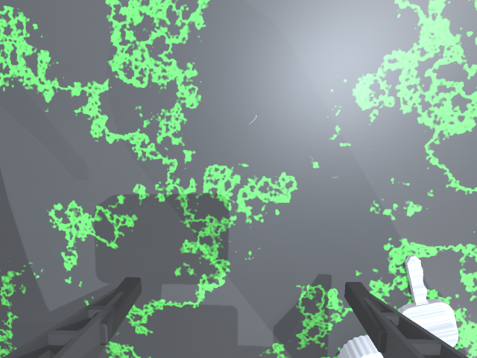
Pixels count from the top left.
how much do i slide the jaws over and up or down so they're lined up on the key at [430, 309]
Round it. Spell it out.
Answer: ten centimetres right; two centimetres down
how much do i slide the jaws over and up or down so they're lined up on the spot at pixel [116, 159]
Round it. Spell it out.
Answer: seven centimetres left; six centimetres up
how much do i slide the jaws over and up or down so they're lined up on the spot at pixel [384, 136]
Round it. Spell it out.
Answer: seven centimetres right; seven centimetres up
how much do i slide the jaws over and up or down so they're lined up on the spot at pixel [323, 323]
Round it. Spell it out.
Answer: five centimetres right; three centimetres down
